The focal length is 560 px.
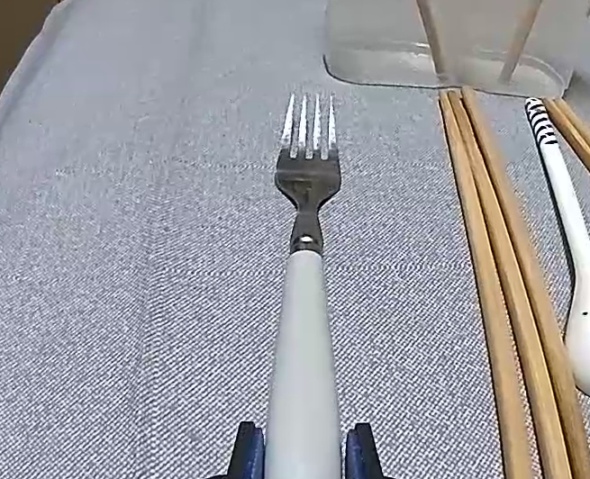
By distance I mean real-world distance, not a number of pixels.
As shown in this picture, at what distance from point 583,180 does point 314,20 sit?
20.6 centimetres

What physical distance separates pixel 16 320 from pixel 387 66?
0.697 feet

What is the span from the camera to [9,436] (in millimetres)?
123

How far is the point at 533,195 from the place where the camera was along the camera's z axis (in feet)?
0.696

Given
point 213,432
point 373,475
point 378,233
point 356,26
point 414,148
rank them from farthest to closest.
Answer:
point 356,26, point 414,148, point 378,233, point 213,432, point 373,475

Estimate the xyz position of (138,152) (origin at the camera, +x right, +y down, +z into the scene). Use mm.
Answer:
(-64, -37, 221)

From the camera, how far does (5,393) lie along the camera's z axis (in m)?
0.133

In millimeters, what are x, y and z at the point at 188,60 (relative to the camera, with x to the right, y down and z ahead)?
(-59, -100, 293)

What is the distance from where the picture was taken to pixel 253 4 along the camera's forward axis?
36.9 cm

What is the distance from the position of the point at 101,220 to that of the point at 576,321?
0.528 ft

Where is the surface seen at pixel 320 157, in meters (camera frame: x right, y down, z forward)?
(0.010, -0.033, 0.220)

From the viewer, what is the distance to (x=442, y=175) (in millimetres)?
218

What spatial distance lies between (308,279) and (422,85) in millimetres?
163

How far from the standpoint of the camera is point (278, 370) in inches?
5.31

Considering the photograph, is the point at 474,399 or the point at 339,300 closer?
the point at 474,399

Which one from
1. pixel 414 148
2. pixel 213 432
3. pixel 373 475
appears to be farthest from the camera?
pixel 414 148

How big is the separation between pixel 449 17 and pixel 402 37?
1.07 inches

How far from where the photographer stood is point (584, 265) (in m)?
0.168

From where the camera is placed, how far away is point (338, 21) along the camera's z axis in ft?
0.862

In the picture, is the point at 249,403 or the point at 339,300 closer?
the point at 249,403

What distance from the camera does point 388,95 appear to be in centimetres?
26.9

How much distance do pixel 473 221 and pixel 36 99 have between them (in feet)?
0.733
